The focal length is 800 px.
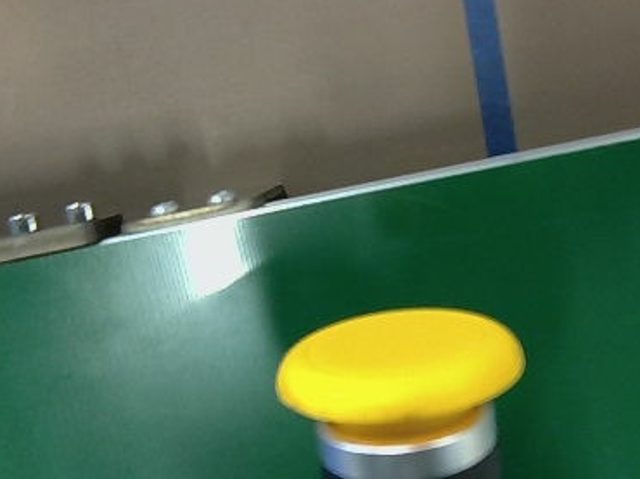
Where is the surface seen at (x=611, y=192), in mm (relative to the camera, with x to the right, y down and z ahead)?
(72, -12, 195)

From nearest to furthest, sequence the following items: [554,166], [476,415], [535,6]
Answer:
[476,415]
[554,166]
[535,6]

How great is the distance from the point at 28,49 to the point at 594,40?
0.599ft

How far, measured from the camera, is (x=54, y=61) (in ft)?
0.877

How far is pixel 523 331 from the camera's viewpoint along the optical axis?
202 millimetres

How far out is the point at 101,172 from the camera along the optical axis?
27.1cm

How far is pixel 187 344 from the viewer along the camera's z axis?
0.207 metres

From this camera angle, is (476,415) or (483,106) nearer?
(476,415)

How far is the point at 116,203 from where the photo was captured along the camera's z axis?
272 mm

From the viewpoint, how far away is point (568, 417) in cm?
20.4

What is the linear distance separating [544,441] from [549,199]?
0.209 ft

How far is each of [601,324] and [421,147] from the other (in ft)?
0.295

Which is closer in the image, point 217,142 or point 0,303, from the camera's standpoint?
point 0,303

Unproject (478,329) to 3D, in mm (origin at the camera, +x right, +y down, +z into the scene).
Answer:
(29, 17, 147)

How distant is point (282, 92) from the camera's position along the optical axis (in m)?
0.264

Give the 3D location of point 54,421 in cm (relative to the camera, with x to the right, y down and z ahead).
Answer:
(-6.9, 4.7, 21.2)

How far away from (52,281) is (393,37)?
0.129 meters

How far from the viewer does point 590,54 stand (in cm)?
25.6

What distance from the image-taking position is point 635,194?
7.68 inches

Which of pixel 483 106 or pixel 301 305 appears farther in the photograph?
pixel 483 106

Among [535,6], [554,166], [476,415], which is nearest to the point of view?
[476,415]

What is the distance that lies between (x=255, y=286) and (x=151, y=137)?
8.8 centimetres

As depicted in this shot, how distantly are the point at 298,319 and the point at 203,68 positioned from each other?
10.2 centimetres
